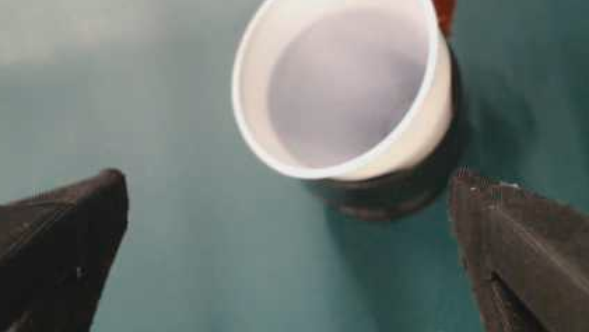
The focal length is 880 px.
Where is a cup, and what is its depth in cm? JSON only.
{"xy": [346, 105], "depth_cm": 35.8}
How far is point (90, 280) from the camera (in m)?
0.113
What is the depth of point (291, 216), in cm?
37.7
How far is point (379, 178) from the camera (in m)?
0.307
